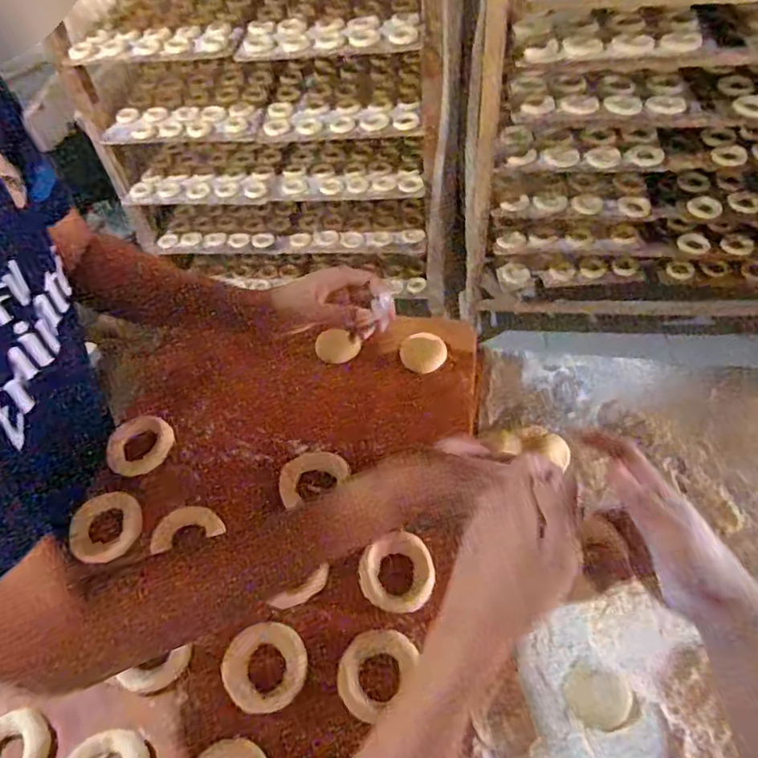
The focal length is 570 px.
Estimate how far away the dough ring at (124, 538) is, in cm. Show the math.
Endpoints: (69, 527), (142, 527)
True span ~ 7.8 cm
Span in the image = 142 - 69 = 73 px
Distance = focal length * true span / span in the image = 570 * 7.8 / 73 = 60.9 cm
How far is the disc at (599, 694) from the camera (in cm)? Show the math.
Endpoints: (563, 696), (635, 696)
True span ~ 6.8 cm
Span in the image = 635 - 563 = 72 px
Distance = focal length * true span / span in the image = 570 * 6.8 / 72 = 53.8 cm
